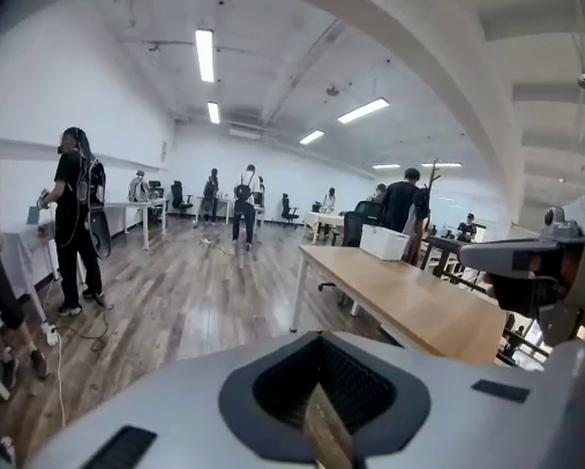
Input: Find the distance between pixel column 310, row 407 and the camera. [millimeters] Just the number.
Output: 720
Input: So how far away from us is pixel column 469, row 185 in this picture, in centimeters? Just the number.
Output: 362
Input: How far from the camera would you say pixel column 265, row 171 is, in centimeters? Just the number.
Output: 595
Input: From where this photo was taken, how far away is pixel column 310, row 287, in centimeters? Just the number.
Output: 221
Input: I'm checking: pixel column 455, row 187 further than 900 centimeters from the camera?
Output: No.
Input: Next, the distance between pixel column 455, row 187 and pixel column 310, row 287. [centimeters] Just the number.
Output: 571
